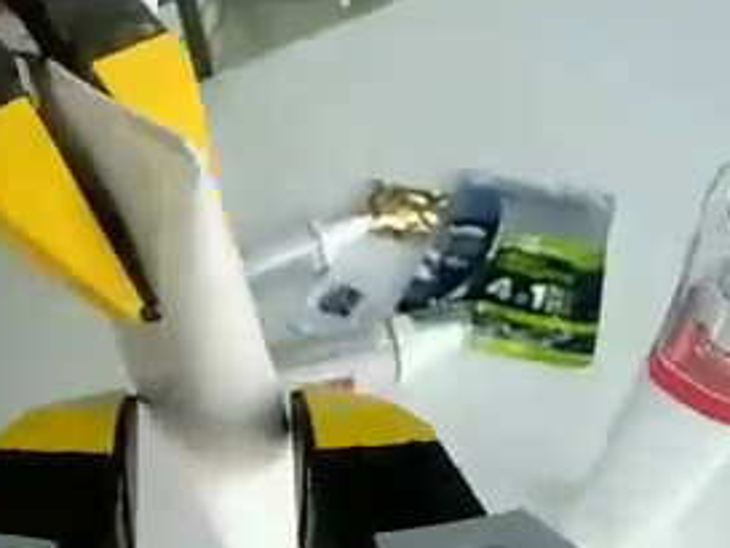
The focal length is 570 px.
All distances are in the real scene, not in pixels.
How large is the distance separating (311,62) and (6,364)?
506 millimetres

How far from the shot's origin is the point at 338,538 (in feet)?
0.25

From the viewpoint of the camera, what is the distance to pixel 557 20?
0.69 m

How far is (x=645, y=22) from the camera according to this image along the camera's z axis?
0.66 m

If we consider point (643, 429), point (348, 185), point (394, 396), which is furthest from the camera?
point (348, 185)

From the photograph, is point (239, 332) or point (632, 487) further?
point (632, 487)

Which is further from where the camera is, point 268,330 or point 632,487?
point 268,330

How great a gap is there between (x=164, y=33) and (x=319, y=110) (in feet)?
1.49

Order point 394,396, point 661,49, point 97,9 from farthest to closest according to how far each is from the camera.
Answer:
1. point 661,49
2. point 394,396
3. point 97,9

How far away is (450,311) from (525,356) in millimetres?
50

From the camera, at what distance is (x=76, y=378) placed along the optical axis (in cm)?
30.3

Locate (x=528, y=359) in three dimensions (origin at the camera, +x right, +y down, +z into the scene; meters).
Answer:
(0.088, 0.048, 0.295)

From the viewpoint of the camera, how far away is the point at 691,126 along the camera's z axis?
17.69 inches

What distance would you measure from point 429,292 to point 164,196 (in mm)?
268

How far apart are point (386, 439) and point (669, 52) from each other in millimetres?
664

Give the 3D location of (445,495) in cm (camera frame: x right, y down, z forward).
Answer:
(1.4, 3.5, 8.5)

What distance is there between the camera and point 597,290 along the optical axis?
0.32 meters

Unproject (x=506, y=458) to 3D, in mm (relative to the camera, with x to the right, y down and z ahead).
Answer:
(70, 88, 253)

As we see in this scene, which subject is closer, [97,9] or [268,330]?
[97,9]

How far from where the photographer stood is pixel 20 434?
0.09 metres

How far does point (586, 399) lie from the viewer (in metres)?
0.27

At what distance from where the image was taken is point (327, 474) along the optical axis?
90 mm

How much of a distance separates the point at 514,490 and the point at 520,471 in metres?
0.01
